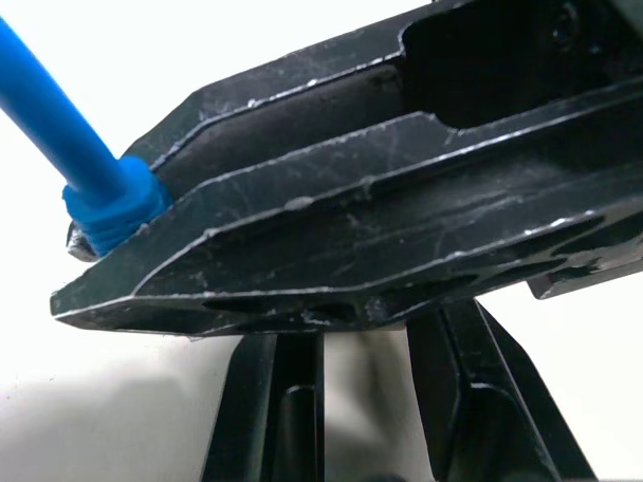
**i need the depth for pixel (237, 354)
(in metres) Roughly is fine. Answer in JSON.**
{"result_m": 0.07}

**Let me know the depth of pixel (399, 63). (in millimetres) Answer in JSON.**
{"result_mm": 56}

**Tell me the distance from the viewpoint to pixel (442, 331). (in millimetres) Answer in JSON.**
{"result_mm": 68}

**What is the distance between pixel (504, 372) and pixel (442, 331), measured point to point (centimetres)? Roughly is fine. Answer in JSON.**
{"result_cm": 1}

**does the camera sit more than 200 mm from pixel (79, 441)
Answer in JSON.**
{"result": false}

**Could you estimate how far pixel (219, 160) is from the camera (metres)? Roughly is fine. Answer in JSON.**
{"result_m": 0.06}

